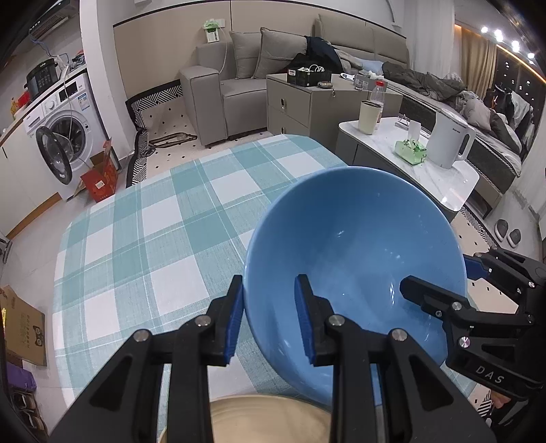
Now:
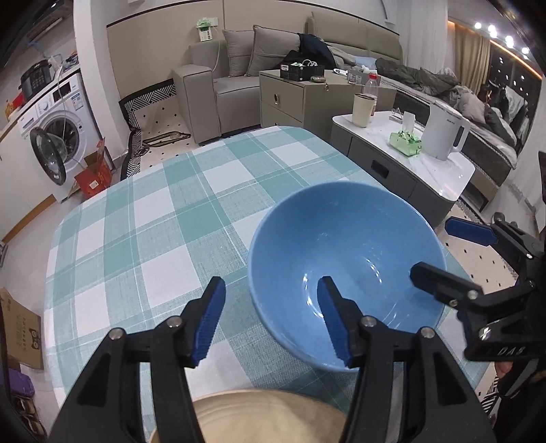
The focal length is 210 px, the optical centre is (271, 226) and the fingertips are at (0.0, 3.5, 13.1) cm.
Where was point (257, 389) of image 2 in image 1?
[260, 394]
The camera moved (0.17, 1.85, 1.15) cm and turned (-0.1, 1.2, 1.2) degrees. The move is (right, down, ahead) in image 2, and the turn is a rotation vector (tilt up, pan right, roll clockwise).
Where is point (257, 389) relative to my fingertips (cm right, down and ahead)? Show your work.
In image 1: (260, 394)
Lens distortion: too large to triangulate
Depth by eye ≈ 13.2 cm
Right of the camera ≈ -1.1 cm
Down from the camera ≈ 13.3 cm
From the fingertips = (right, down, depth) - fingertips = (-1.1, 13.3, 13.2) - (0.0, 3.5, 13.1) = (-1.1, 9.8, 0.1) cm
If I closed now, would that point be between the fingertips? no
